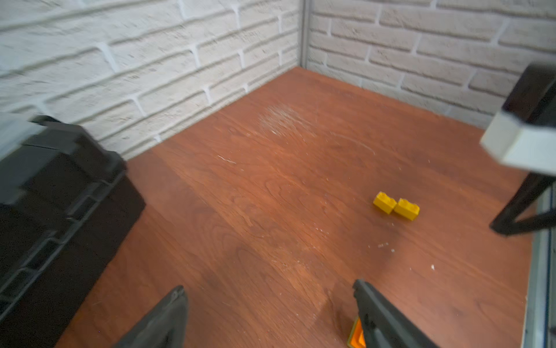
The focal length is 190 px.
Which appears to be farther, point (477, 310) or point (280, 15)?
point (280, 15)

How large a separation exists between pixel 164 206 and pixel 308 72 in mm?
624

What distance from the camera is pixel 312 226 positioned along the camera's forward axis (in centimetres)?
34.1

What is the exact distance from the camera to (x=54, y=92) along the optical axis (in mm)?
334

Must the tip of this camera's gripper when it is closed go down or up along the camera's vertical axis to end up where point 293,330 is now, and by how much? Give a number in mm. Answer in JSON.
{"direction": "down", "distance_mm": 134}

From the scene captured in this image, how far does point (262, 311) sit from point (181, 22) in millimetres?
551

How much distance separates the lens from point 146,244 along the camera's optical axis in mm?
337

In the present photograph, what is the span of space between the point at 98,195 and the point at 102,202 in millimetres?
11

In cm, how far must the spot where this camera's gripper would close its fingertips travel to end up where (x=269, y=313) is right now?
21.1

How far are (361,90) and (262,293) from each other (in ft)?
1.991

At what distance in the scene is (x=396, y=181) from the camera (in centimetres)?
38.9

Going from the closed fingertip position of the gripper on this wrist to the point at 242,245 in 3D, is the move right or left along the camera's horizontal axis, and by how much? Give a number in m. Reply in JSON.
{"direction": "left", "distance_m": 0.052}

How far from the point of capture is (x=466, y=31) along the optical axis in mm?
452

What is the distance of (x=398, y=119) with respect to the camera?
51.3 centimetres

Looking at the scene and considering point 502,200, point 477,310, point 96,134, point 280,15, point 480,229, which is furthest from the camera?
point 280,15

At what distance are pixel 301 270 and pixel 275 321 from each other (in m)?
0.073

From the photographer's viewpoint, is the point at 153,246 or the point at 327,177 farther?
the point at 327,177

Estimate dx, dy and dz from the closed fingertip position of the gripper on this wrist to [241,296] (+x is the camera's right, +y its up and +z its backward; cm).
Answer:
(-4.6, -10.8, -18.6)

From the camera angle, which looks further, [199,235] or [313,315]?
[199,235]

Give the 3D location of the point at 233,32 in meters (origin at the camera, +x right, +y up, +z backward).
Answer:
(-0.107, 0.369, -0.523)

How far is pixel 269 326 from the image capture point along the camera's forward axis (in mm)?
259

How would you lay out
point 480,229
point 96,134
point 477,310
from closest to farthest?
point 477,310 → point 480,229 → point 96,134

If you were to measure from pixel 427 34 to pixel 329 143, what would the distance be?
37.3cm

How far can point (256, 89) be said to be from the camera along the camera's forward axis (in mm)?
643

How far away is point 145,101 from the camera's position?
444mm

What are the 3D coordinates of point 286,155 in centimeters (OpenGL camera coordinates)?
(2.9, 5.0, -44.7)

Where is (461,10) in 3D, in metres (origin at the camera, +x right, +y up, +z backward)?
(0.425, 0.358, -0.441)
